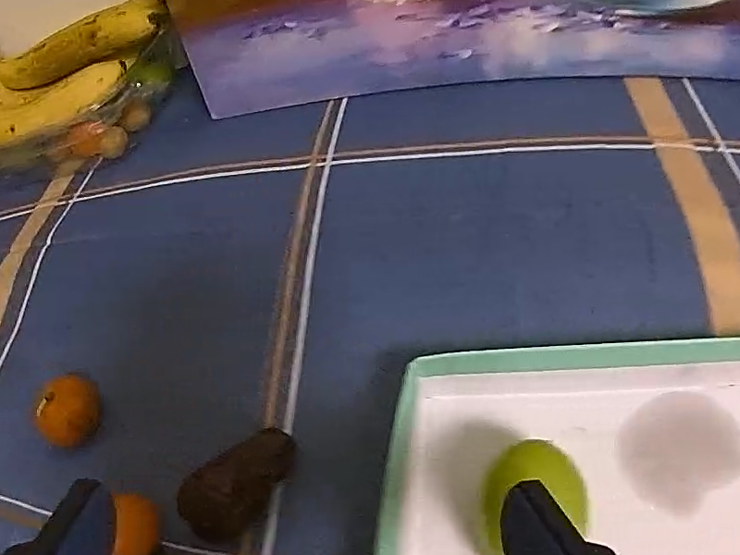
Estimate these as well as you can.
For it to be horizontally centred in the picture, the white tray at (724, 461) would have to travel to the left.
If the robot picked up the dark wrinkled avocado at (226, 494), it would carry it to the white tray at (724, 461) by moving it to the right in the frame.
